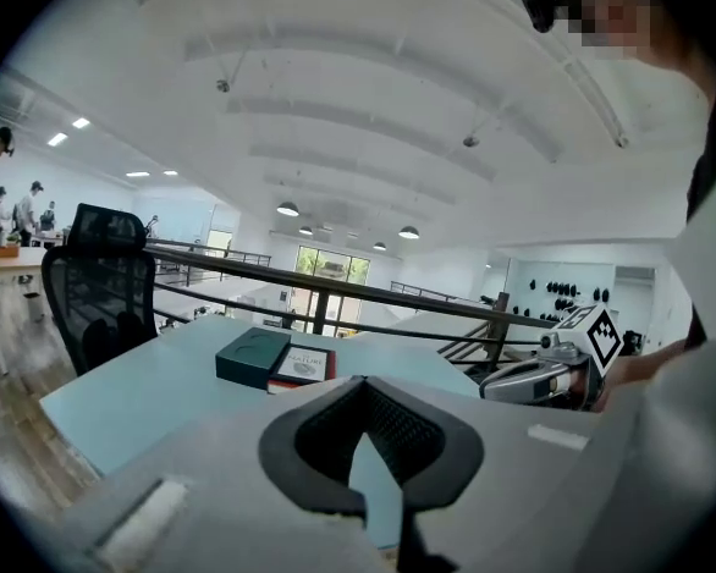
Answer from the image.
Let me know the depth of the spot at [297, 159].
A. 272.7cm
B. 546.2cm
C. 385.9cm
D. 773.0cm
C
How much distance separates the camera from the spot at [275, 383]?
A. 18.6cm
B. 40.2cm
B
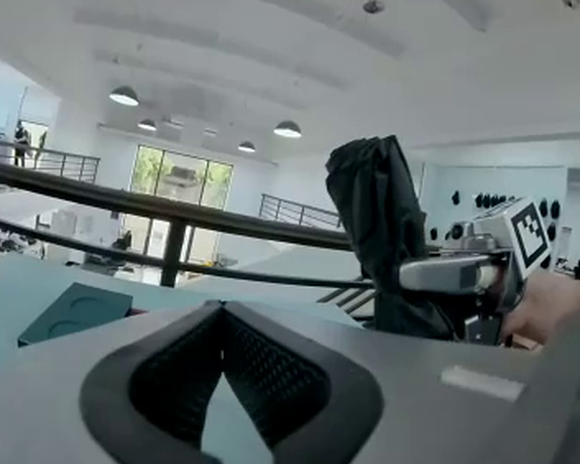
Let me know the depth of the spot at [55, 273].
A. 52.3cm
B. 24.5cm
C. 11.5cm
A
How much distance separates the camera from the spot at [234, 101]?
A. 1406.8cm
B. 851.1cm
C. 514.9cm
C
